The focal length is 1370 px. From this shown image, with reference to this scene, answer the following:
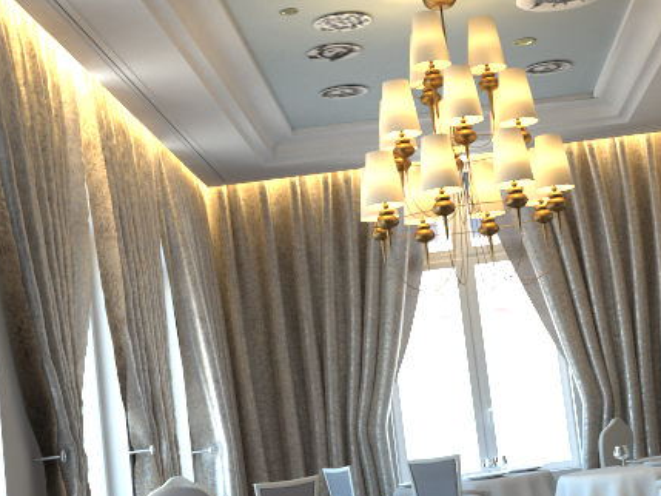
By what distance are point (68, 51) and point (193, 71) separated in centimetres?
106

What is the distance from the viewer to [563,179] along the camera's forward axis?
8.71m

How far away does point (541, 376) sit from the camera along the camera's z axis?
20413 millimetres

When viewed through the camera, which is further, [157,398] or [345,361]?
[345,361]

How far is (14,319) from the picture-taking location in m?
7.83

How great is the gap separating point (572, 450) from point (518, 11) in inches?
217

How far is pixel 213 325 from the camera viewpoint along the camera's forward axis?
42.8ft

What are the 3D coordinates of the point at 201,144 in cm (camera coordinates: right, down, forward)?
(-113, -92, 1219)

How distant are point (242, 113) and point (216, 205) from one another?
2.83 m

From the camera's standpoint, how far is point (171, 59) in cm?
954

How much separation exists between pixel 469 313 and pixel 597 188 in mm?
1860

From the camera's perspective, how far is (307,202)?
14.3m

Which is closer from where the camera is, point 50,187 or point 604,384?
point 50,187

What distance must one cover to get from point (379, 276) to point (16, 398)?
6.44 meters

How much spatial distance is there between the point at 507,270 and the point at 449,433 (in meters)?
2.62

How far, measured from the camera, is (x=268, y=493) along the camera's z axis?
9658mm

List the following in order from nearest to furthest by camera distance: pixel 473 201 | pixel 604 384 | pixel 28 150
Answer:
pixel 28 150
pixel 473 201
pixel 604 384

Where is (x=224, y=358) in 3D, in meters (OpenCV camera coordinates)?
(-1.02, 1.07, 13.40)

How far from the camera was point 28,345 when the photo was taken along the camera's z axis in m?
7.86

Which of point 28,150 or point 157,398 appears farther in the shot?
point 157,398

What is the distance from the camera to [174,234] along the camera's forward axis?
1238 cm

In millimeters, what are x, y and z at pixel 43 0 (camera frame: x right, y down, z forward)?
(-1652, -1434, 8101)

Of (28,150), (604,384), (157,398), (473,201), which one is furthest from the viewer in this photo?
(604,384)
